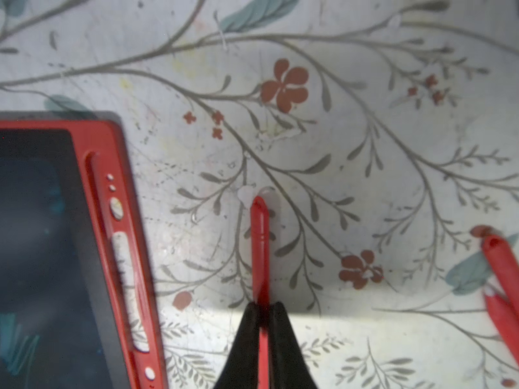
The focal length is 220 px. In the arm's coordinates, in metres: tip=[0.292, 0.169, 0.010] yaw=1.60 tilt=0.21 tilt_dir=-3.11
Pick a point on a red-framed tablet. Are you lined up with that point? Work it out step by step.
Red-framed tablet: at (51, 199)
Where the gripper would land: (269, 308)
Gap right in the image: about -0.083 m
Gap up in the image: about 0.049 m
Image right, in the arm's axes = (cos(yaw), sin(yaw)) = (cos(1.60), sin(1.60)) = (-0.029, 1.000)
Image up, in the arm's axes = (-sin(yaw), cos(yaw)) = (-1.000, -0.029)
Move = gap right * image right + gap up * image up = -0.083 * (-0.029, 1.000) + 0.049 * (-1.000, -0.029) = (-0.047, -0.084) m
New position = tip + move = (0.292, 0.169) + (-0.047, -0.084) = (0.245, 0.085) m
Distance to move = sqrt((-0.047)^2 + (-0.084)^2) = 0.096 m
Lined up (within 0.02 m)? 0.096 >= 0.02, so no
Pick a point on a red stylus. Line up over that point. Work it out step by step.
Red stylus: at (496, 249)
Where the gripper would land: (269, 308)
Gap right in the image: about 0.090 m
Gap up in the image: about 0.031 m
Image right, in the arm's axes = (cos(yaw), sin(yaw)) = (cos(1.60), sin(1.60)) = (-0.029, 1.000)
Image up, in the arm's axes = (-sin(yaw), cos(yaw)) = (-1.000, -0.029)
Move = gap right * image right + gap up * image up = 0.090 * (-0.029, 1.000) + 0.031 * (-1.000, -0.029) = (-0.034, 0.089) m
New position = tip + move = (0.292, 0.169) + (-0.034, 0.089) = (0.258, 0.258) m
Distance to move = sqrt((-0.034)^2 + 0.089^2) = 0.095 m
Already lined up (within 0.02 m)? 0.095 >= 0.02, so no
